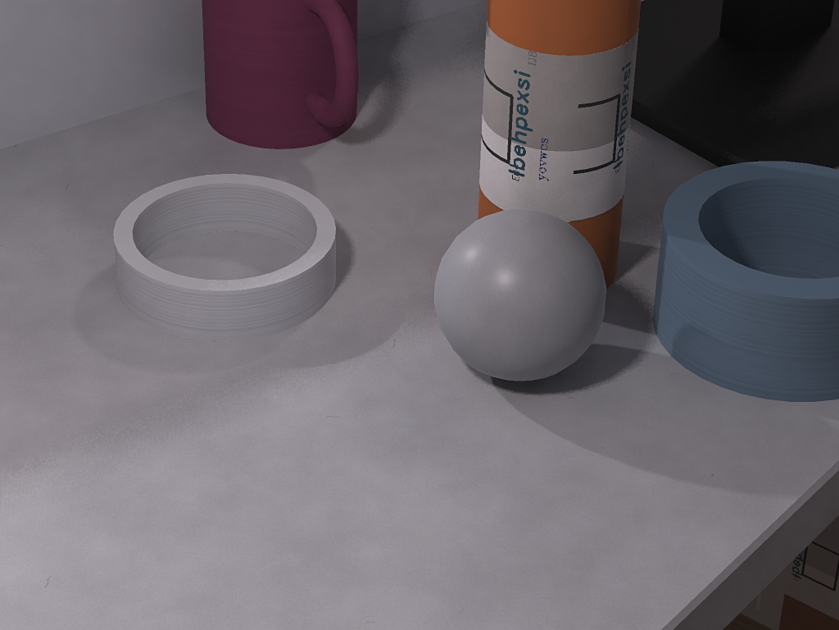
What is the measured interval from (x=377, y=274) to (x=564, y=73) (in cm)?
13.1

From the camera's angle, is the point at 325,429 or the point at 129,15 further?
the point at 129,15

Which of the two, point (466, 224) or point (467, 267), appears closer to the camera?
point (467, 267)

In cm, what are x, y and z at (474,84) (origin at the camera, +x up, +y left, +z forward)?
(11.2, -2.7, 103.4)

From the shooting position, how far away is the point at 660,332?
85.2 centimetres

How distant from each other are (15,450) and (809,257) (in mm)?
338

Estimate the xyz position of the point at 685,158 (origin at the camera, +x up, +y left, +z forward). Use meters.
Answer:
(0.072, -0.123, 0.978)

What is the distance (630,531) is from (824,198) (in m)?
0.193

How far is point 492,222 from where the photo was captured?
80.4 cm

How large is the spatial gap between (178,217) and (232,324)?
8.1cm

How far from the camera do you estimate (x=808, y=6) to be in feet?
3.461

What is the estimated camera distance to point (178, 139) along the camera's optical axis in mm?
982

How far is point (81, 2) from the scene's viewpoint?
960 millimetres

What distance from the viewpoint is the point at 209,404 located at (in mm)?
812

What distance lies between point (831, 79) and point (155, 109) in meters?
0.327

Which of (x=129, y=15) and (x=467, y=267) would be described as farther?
(x=129, y=15)

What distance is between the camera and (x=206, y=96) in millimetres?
991

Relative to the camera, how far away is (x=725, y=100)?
100.5 centimetres

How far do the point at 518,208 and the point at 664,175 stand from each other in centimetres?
13.5

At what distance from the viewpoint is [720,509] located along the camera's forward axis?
0.767m

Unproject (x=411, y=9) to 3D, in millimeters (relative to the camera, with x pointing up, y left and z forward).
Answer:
(157, 4, 1083)
